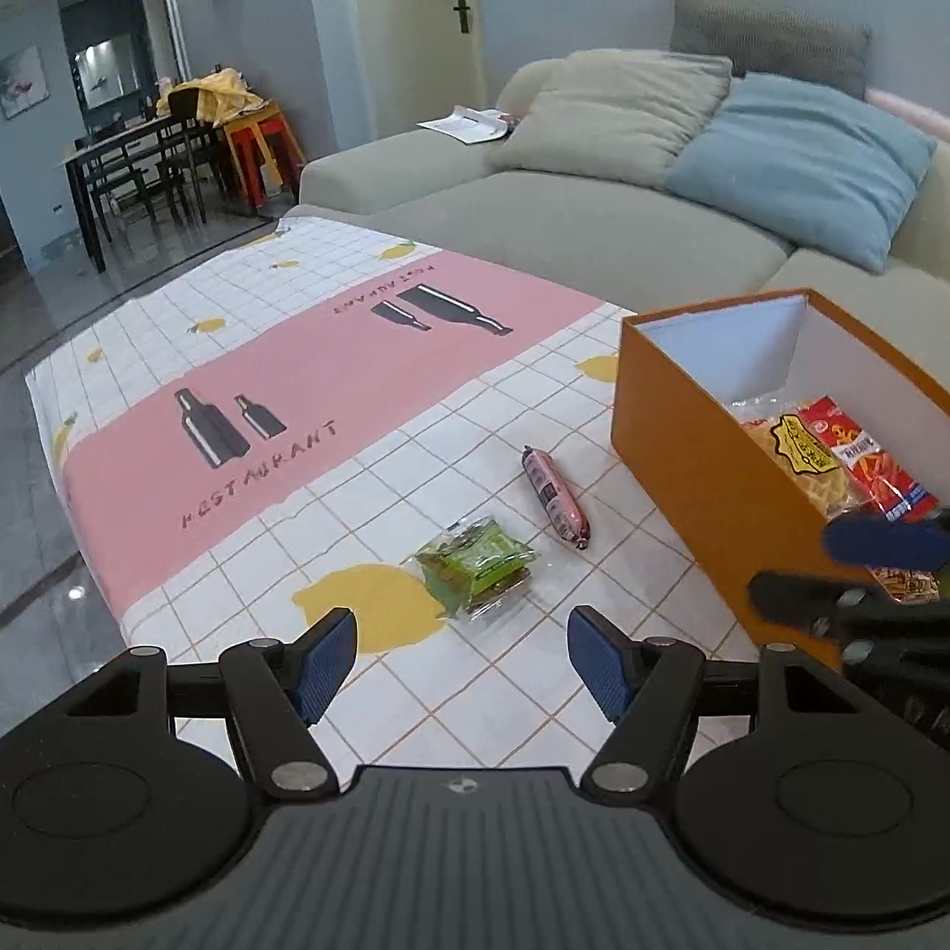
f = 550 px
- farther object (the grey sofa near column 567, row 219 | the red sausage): the grey sofa
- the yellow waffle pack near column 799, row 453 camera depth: 12.9in
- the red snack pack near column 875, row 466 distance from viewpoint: 13.1in
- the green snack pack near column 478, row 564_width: 2.5in
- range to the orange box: 13.0in
